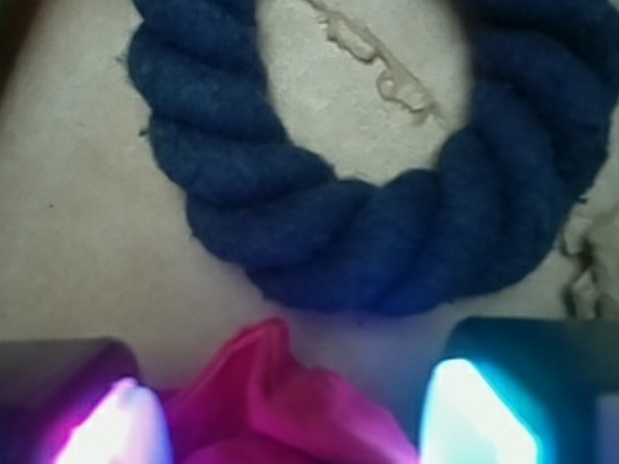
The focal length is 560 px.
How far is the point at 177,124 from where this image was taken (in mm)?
68

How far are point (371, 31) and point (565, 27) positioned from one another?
0.027 metres

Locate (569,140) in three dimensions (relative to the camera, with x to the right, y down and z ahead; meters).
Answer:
(0.030, -0.010, 0.065)

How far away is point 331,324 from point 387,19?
45 millimetres

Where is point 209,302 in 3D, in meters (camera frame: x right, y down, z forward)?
(-0.015, 0.011, 0.083)

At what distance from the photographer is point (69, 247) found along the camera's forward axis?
0.276 ft

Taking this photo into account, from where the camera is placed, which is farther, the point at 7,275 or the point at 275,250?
the point at 7,275

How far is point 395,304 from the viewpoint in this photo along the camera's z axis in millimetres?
67

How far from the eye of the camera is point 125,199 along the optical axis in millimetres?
83

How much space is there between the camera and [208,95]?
0.214ft

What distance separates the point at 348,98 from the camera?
0.081 meters

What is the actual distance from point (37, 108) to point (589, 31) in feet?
0.255

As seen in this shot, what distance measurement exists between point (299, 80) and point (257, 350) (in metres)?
0.039

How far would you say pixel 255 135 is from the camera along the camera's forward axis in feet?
0.221

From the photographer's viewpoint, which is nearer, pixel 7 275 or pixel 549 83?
pixel 549 83

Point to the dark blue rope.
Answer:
(395, 103)

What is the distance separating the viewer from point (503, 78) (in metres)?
0.069
